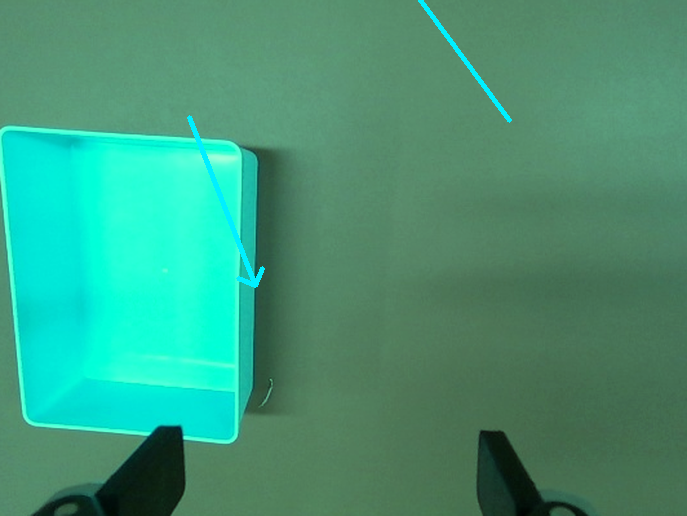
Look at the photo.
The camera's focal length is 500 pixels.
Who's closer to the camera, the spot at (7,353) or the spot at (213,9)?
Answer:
The spot at (213,9).
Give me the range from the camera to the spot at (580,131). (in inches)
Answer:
21.6 inches.
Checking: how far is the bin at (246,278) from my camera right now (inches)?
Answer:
22.2 inches.
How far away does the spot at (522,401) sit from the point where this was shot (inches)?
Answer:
24.3 inches.
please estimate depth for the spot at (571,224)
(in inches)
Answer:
22.5 inches.
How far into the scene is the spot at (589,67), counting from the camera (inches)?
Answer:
21.1 inches.
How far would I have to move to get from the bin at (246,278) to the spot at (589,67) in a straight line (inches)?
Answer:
17.4 inches.
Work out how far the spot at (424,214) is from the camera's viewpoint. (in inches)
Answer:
22.9 inches.
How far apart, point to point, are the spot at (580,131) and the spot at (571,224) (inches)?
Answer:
4.1 inches.
